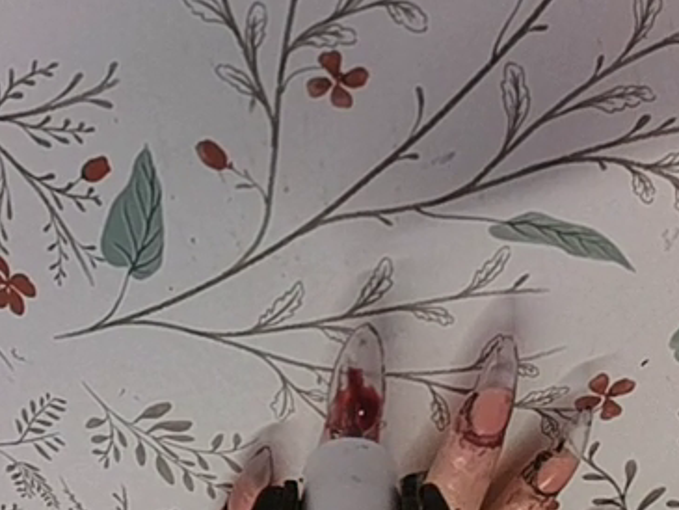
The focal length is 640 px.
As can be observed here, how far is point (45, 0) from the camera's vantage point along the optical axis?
0.13 metres

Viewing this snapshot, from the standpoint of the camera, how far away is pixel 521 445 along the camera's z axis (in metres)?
0.16

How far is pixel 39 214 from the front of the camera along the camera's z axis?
0.497ft

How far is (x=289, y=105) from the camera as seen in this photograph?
133mm

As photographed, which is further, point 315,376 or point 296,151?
point 315,376

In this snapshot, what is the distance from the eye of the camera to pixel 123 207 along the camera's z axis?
0.15m

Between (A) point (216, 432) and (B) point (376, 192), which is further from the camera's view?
(A) point (216, 432)

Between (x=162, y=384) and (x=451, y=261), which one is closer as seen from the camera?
(x=451, y=261)

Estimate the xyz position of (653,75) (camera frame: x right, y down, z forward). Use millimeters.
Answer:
(67, -37, 120)

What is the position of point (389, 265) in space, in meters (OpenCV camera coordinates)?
(0.011, 0.002, 0.144)

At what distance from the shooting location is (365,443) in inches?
3.95

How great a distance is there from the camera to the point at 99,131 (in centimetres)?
14.1

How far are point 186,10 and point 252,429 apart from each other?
108mm

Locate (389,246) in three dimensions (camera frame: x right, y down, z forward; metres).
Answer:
(0.011, -0.002, 0.142)

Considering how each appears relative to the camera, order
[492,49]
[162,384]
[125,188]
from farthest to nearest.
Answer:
[162,384], [125,188], [492,49]

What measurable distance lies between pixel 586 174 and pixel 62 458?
0.571 feet

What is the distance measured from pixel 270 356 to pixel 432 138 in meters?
0.07

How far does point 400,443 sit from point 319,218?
0.215 feet

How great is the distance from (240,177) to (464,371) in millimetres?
71

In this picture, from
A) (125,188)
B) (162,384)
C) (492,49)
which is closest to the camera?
(492,49)

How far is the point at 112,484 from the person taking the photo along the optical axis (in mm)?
186

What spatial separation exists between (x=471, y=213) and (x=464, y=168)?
0.40 inches

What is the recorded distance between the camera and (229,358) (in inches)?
6.28
